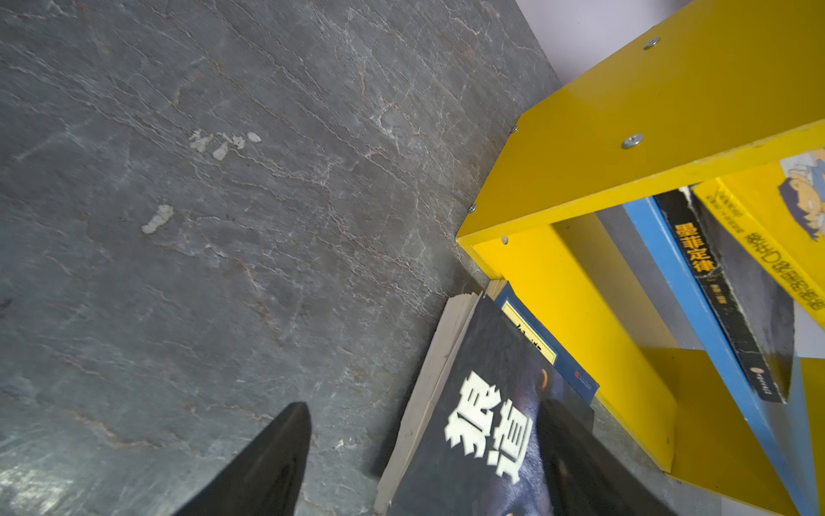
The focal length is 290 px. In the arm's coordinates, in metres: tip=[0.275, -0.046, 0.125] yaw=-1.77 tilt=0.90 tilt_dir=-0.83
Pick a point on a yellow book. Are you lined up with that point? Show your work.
Yellow book: pixel (752, 212)
Where the gripper would land if lowered vertically: (311, 373)
Error right in the image ≈ 0.149 m
Error up in the image ≈ 0.078 m
Image right, in the arm's axes = (cos(yaw), sin(yaw)) = (cos(-1.77), sin(-1.77)) = (-0.198, -0.980)
Image up, in the arm's axes = (-sin(yaw), cos(yaw)) = (0.980, -0.198)
Move = error right * image right + error up * image up = 0.149 * (-0.198, -0.980) + 0.078 * (0.980, -0.198) = (0.047, -0.161) m
Target = tip + move = (0.275, -0.046) + (0.047, -0.161) = (0.322, -0.207) m
Length of the move = sqrt(0.047^2 + (-0.161)^2) = 0.168 m
Lined up (within 0.02 m)? 0.168 >= 0.02, so no
